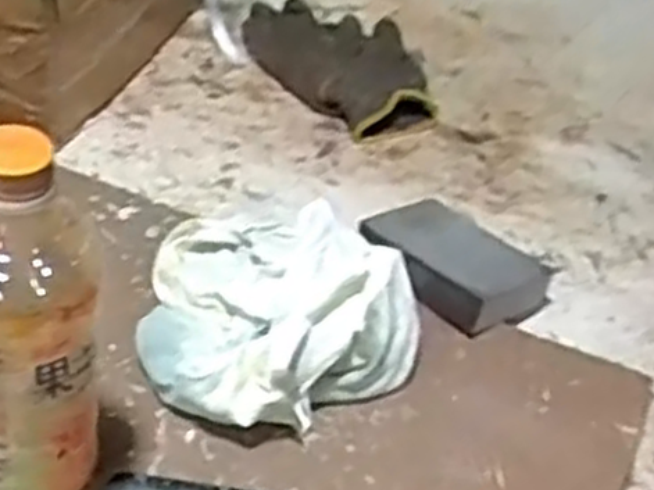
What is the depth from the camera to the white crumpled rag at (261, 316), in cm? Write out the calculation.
Edge pixels: (135, 330), (421, 330)
Real size across the line of sight ~ 16.0 cm
Size in the image = 421 - 135 = 286 px
Focal length ~ 1080 px
Distance = focal length * real size / size in the image = 1080 * 16.0 / 286 = 60.4 cm
